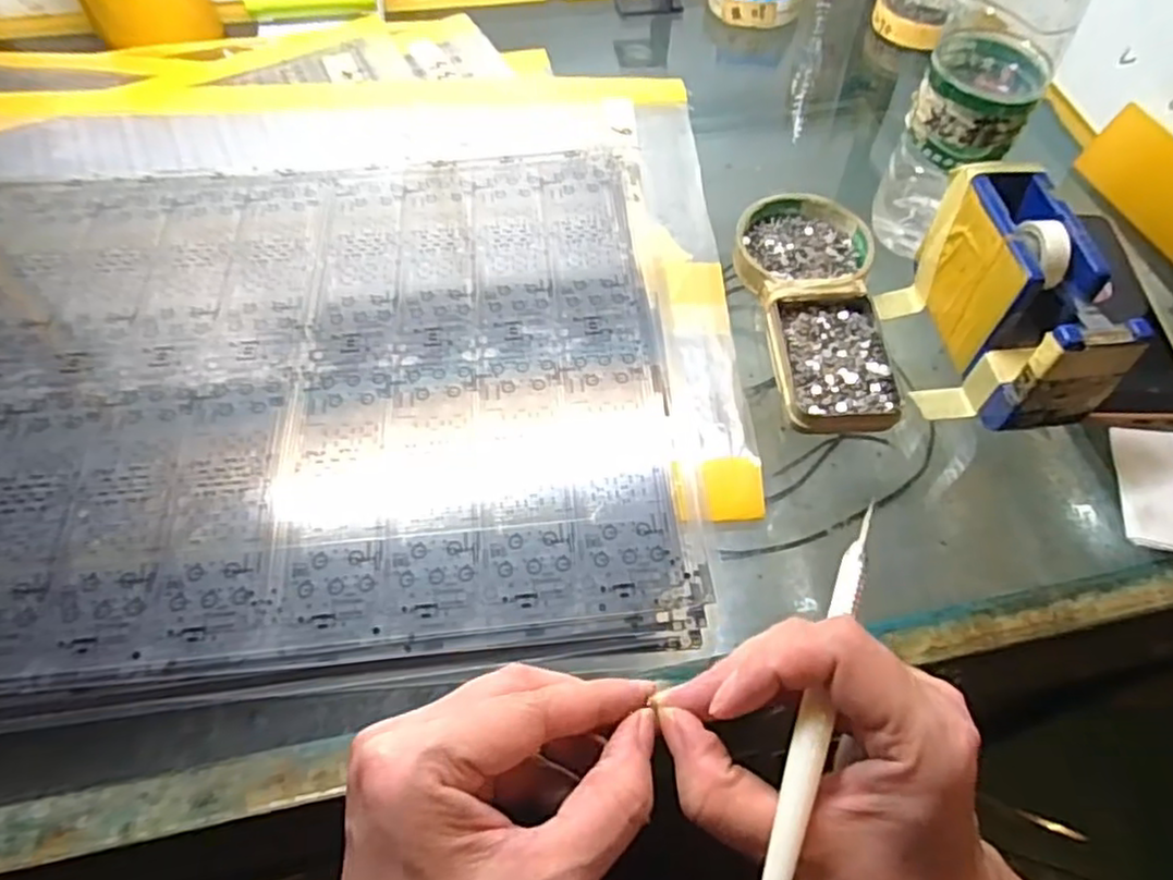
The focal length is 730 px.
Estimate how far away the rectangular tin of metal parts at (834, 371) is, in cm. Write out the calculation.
Opposite edges: (834, 289), (834, 434)
Actual size: about 8.0 cm
Apparent size = 434 - 289 = 145 px
Depth = focal length * actual size / apparent size = 730 * 8.0 / 145 = 40.3 cm
